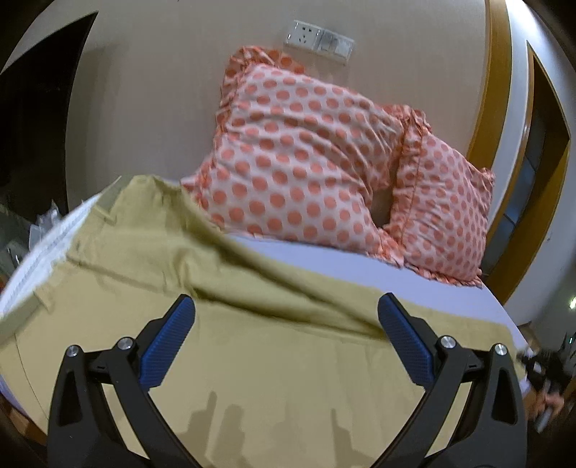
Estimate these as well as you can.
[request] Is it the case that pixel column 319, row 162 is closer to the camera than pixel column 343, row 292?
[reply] No
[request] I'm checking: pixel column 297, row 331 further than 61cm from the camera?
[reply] No
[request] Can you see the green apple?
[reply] No
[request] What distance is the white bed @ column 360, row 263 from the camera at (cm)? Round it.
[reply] 44
